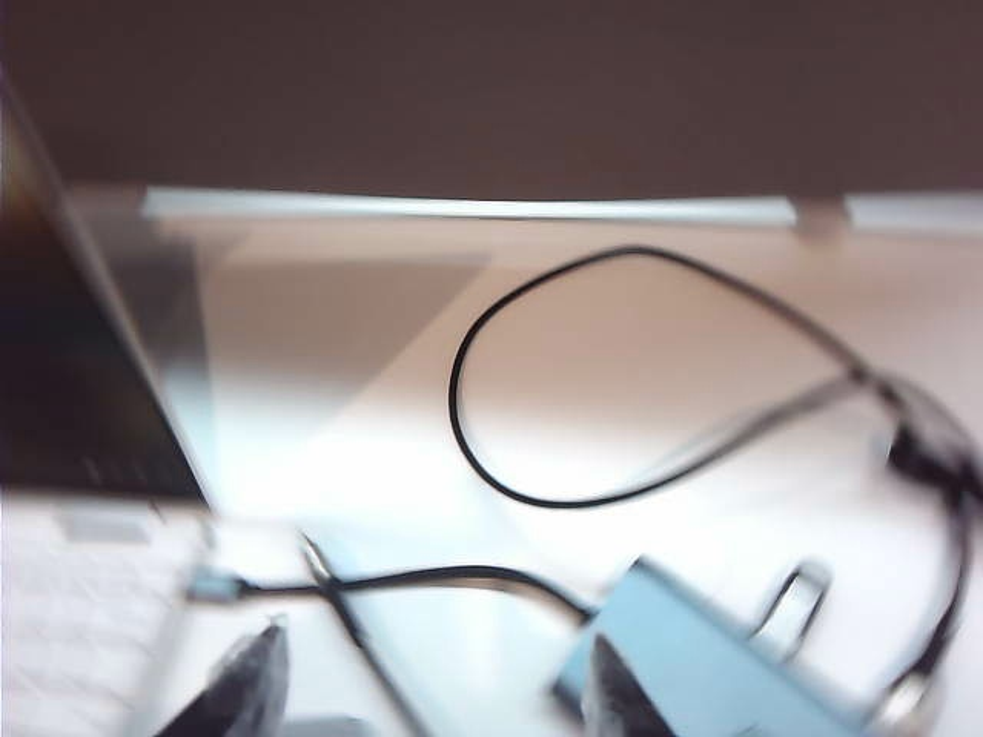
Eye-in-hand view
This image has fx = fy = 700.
* **left or right from the jaws to the charger plug near (215,585):** left
* **the laptop near (76,462) L/R of the fingertips:** left
* **the charger plug near (215,585) depth value:** 27.0 centimetres
* **forward end effector travel left to the laptop near (76,462):** 16.0 centimetres
